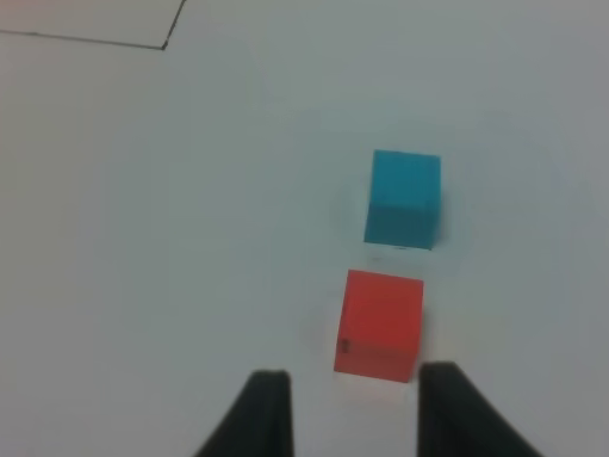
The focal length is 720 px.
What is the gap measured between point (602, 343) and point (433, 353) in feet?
0.299

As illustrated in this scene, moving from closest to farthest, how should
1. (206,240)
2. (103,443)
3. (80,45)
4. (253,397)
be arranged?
(253,397), (103,443), (206,240), (80,45)

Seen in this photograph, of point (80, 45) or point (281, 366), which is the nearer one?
point (281, 366)

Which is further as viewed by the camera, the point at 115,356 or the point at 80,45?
the point at 80,45

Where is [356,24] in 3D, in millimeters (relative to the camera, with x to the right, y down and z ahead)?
(41, -158, 555)

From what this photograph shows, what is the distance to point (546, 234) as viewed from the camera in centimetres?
42.9

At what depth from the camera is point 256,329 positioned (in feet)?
1.271

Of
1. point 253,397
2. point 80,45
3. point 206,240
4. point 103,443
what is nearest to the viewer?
point 253,397

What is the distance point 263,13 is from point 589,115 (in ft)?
0.835

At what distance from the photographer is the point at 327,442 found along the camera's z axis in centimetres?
34.9

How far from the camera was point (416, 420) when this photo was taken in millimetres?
356

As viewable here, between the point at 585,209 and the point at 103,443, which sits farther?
the point at 585,209

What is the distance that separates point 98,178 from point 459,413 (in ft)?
1.284

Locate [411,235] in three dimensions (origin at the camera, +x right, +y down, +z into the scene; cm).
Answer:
(6.2, 0.4, 41.4)

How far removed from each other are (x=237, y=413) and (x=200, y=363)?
0.928 feet

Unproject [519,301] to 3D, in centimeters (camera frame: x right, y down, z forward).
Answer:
(12.0, 4.1, 40.0)

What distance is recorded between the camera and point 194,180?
454mm

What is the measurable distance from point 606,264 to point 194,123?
27.4 centimetres

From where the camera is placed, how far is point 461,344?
383mm

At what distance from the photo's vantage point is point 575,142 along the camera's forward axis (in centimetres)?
47.6

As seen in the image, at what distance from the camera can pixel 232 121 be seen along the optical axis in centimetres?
48.9

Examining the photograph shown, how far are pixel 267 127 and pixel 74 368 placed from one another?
202 mm

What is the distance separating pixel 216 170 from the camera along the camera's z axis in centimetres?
46.0
